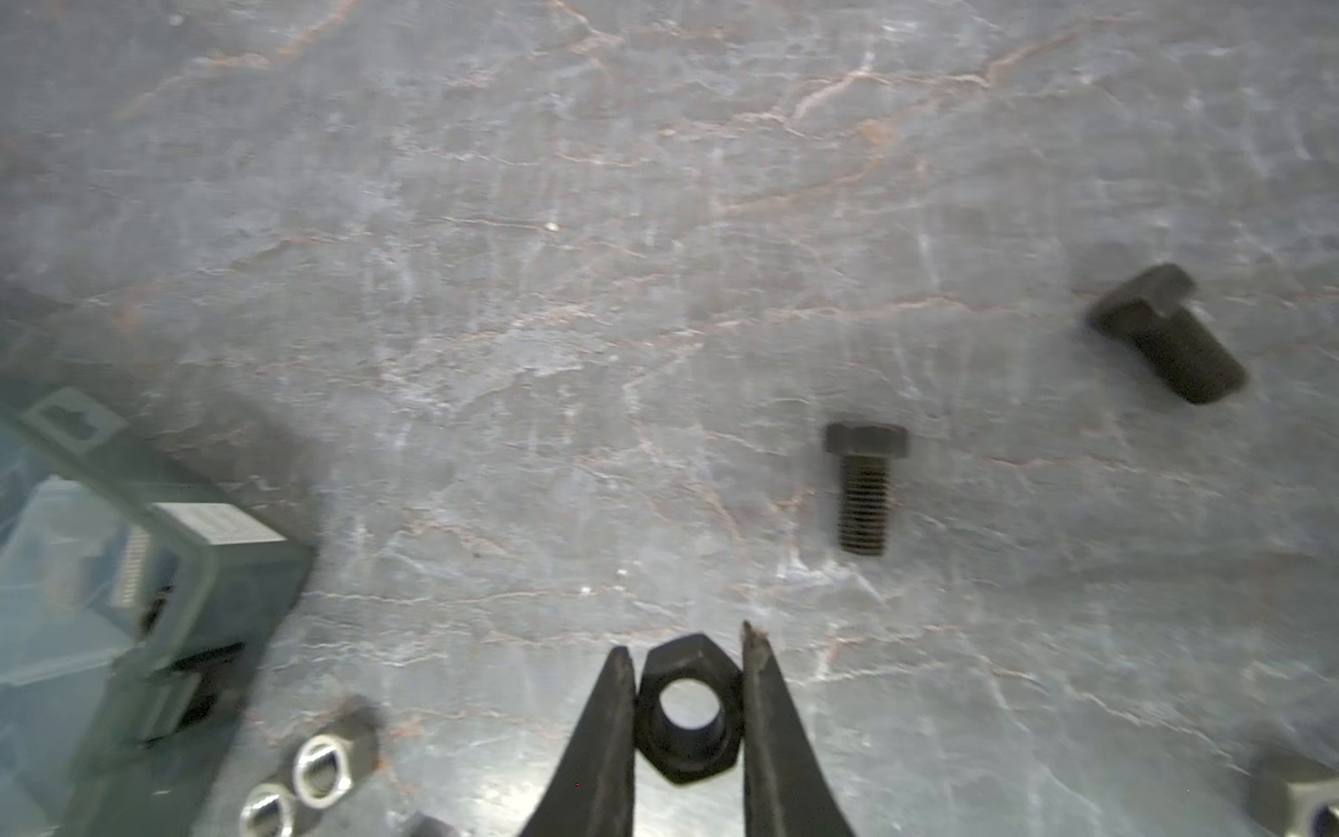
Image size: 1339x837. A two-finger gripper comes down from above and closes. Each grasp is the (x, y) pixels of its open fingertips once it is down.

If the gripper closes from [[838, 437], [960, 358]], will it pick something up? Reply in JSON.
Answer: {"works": false, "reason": "finger_hits_object"}

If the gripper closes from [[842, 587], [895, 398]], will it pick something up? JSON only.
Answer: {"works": true}

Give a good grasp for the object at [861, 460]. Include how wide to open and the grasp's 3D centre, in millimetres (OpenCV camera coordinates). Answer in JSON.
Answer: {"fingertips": [[760, 442], [955, 492]], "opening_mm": 65, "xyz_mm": [58, 21, 165]}

